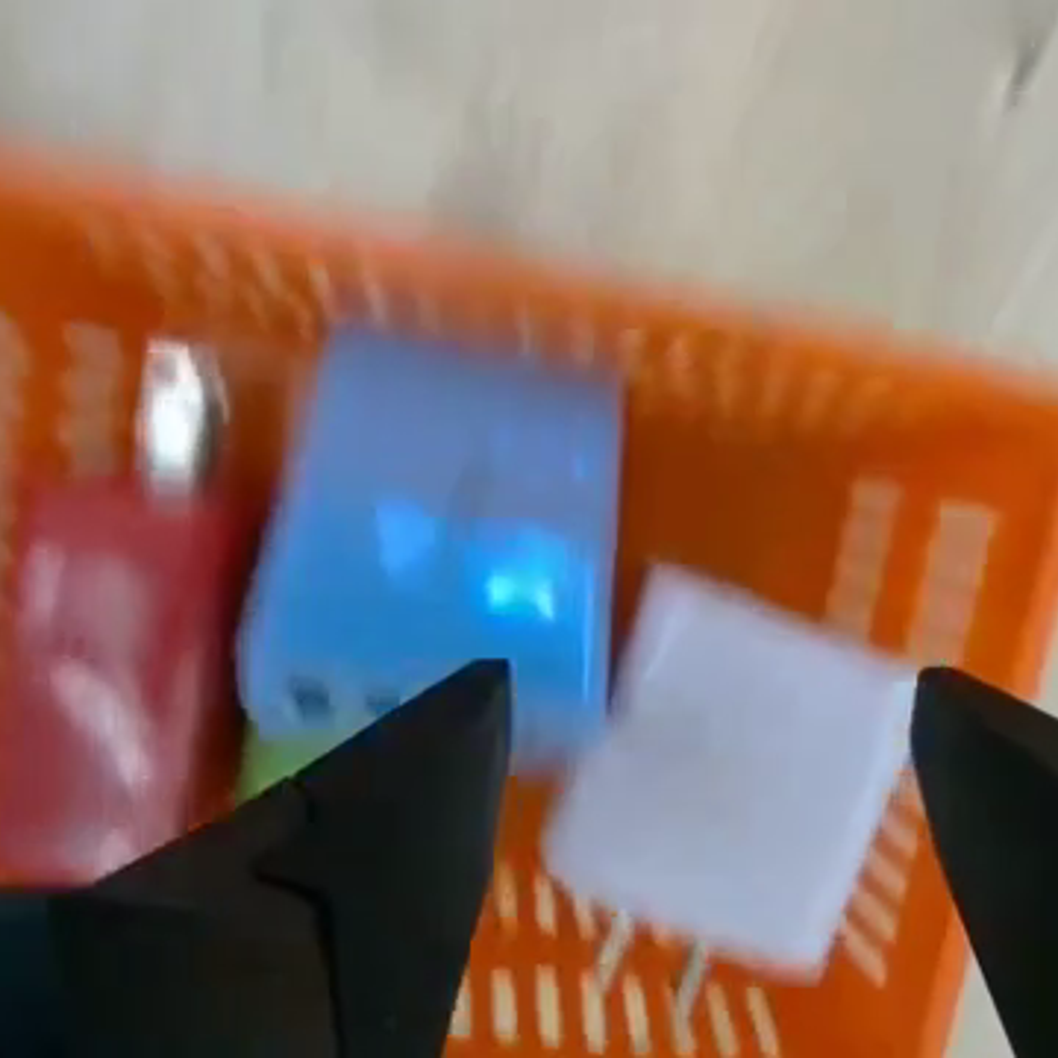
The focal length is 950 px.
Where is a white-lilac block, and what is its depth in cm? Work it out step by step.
Pixel: (721, 771)
Endpoints: (670, 933), (800, 621)
Span in the image = √((800 - 670)² + (933 - 621)²) = 338 px
Physical span ≈ 4.4 cm
Depth = focal length × physical span / span in the image = 950 × 4.4 / 338 = 12.4 cm
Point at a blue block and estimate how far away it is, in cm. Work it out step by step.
Pixel: (442, 559)
Endpoints: (269, 526), (614, 564)
Span in the image = √((614 - 269)² + (564 - 526)²) = 347 px
Physical span ≈ 4.3 cm
Depth = focal length × physical span / span in the image = 950 × 4.3 / 347 = 11.8 cm
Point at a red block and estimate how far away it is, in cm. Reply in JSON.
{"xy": [107, 662], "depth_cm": 12.1}
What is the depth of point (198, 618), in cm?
12.3
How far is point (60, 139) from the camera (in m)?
0.154
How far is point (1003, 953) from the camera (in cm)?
8.5
